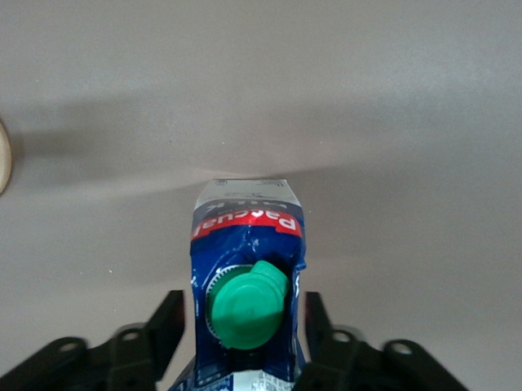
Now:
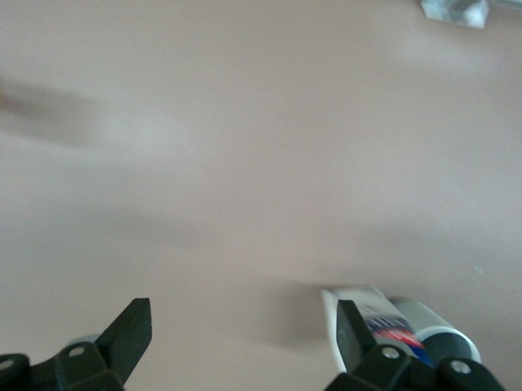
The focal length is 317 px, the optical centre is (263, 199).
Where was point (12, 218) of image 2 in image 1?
[133, 298]
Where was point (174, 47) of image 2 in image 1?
out of view
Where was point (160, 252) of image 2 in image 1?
[349, 270]
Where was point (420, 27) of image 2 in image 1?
out of view
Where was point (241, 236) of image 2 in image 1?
[452, 213]
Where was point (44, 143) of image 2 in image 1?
[136, 183]
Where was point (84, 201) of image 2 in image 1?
hidden
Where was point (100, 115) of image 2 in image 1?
[206, 112]
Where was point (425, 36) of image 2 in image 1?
out of view
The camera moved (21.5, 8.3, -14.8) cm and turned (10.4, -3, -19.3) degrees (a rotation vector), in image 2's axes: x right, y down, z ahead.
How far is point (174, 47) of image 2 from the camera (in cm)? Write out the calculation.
Same point in image 1: out of view, so can't triangulate
Depth ~ 43.7 cm
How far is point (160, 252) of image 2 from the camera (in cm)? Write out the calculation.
Same point in image 1: (349, 270)
Lens distortion: small
With the camera's turn undone = (349, 270) rotated by (-10.4, 3, 19.3) degrees = (332, 364)
Shift in x = 332 - 160 = 172 px
Pixels from centre = 332 - 263 = 69 px
Depth = (focal length * move right - pixels from centre * move ahead) / shift = (317 * 21.5 - 69 * (-14.8)) / 172 = (6815.5 - (-1021.2)) / 172 = 7836.7 / 172 = 45.6 cm
